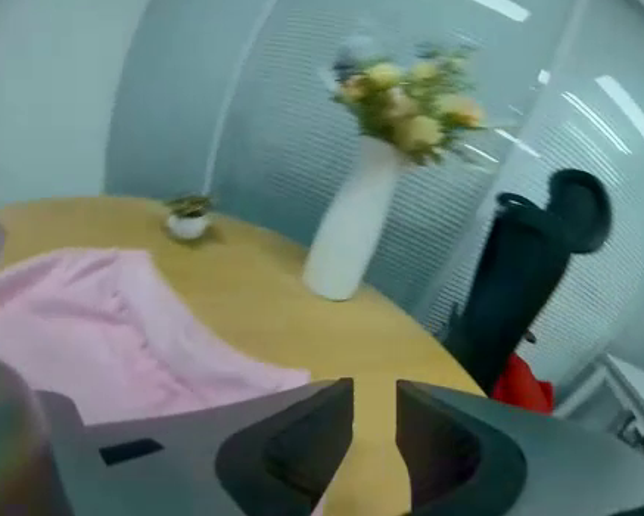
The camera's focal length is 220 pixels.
Give the depth of point (380, 129) relative to the camera. (in cm) Roughly is fine. Answer: Estimated at 25 centimeters.
how far away is point (208, 149) from the camera in this shot
(in cm) Roughly is fine. Answer: About 94 centimeters from the camera.
Range to point (581, 273), in cm? Roughly is fine. Answer: It's 51 centimeters away.
Give me the range from the camera to point (311, 358). (in cm) Roughly is fine. Answer: The depth is 23 centimeters.
